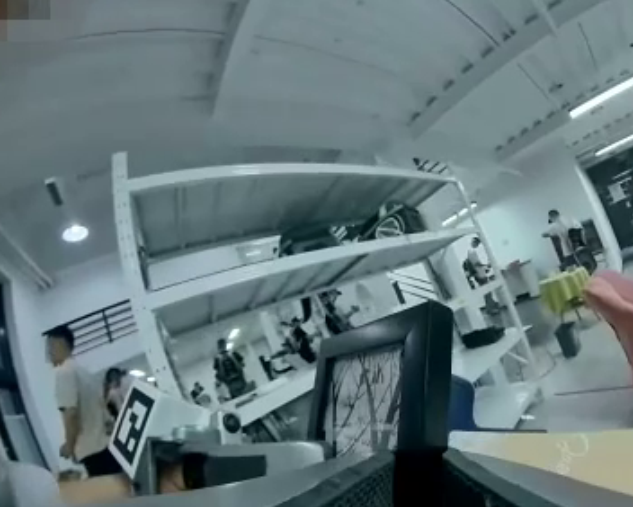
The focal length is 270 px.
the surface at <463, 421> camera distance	0.934 m
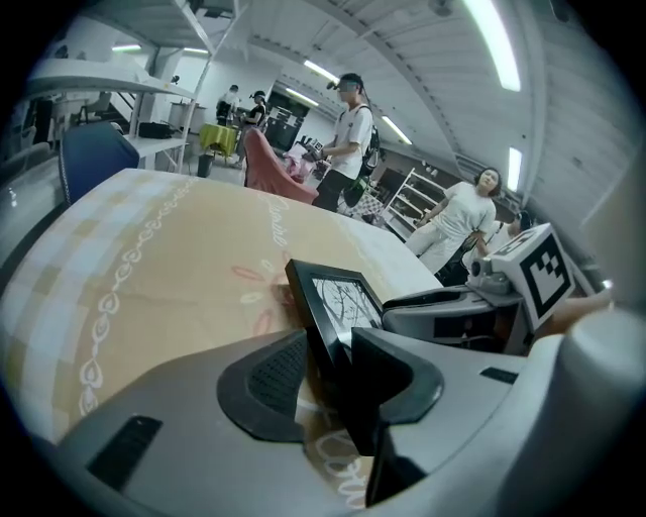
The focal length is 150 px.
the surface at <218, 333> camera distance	0.093 m
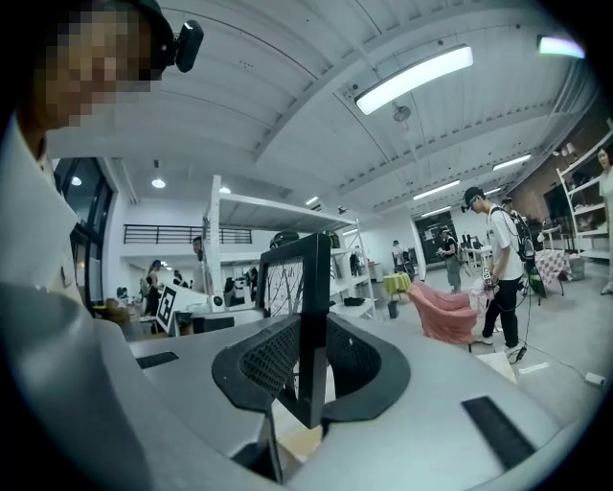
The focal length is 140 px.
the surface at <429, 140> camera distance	1.690 m
